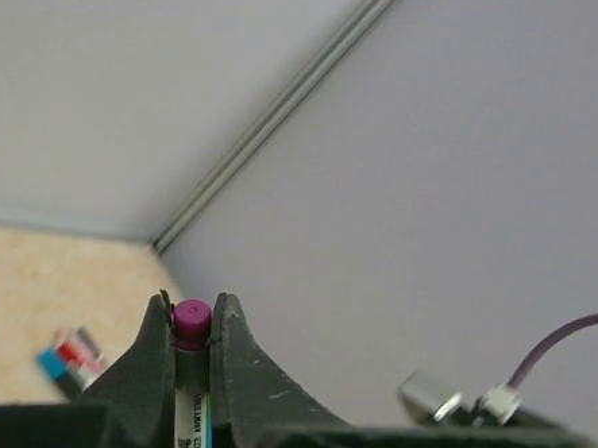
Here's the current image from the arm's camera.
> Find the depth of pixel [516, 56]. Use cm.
about 81.5cm
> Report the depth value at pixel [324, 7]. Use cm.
about 86.1cm
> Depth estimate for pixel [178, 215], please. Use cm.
about 101.3cm
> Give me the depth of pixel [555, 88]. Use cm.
about 79.1cm
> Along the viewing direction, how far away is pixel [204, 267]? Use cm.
about 100.4cm
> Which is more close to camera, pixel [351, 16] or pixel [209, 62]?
pixel [209, 62]
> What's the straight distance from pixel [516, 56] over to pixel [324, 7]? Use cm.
about 26.4cm
